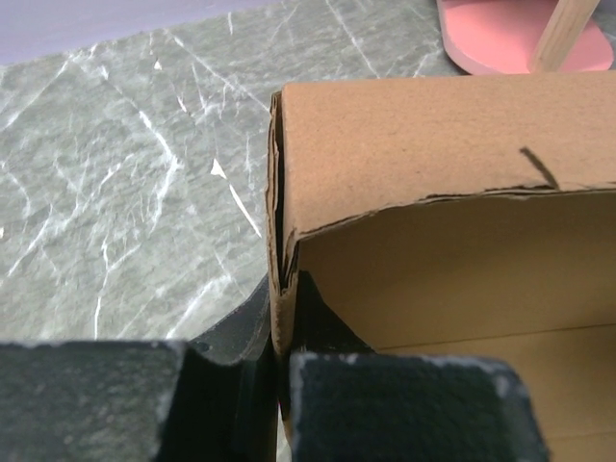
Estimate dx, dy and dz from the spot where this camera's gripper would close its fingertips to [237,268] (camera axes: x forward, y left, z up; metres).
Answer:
(0.126, 0.045, -0.008)

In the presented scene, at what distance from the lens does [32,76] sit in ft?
1.388

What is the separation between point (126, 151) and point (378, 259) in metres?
0.281

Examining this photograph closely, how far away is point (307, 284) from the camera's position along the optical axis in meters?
0.125

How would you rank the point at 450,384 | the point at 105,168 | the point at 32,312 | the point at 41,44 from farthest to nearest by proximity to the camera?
the point at 41,44, the point at 105,168, the point at 32,312, the point at 450,384

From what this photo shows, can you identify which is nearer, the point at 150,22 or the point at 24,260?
the point at 24,260

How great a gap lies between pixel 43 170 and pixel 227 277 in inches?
8.23

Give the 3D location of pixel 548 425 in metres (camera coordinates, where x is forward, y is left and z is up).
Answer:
(0.209, -0.135, -0.108)

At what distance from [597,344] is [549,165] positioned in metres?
0.211

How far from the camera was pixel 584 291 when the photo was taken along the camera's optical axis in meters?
0.207

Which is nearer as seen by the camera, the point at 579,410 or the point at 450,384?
the point at 450,384

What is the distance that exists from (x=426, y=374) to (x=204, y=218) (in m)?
0.286

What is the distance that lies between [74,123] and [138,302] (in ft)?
0.746

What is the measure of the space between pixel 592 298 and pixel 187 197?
29.1 cm

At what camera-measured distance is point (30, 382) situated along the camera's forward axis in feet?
0.104

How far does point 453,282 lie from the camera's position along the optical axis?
0.630ft

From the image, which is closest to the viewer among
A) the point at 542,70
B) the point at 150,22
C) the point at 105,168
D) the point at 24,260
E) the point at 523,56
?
the point at 24,260

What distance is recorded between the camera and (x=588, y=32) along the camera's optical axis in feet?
1.418

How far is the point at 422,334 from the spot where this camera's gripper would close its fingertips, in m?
0.115

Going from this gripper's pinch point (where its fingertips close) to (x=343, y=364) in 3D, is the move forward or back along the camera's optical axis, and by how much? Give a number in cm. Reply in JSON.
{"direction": "back", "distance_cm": 11.6}

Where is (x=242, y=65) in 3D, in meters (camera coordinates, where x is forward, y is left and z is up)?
(0.437, 0.075, 0.195)

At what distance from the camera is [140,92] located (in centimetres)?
40.4

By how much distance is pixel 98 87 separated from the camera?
411mm

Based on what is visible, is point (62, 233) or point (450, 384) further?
point (62, 233)

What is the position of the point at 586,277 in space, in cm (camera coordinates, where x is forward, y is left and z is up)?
(19.8, -14.9, -2.4)

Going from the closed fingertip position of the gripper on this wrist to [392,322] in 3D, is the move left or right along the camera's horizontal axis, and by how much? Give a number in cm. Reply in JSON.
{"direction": "right", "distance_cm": 5.4}

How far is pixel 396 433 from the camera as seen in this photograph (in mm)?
29
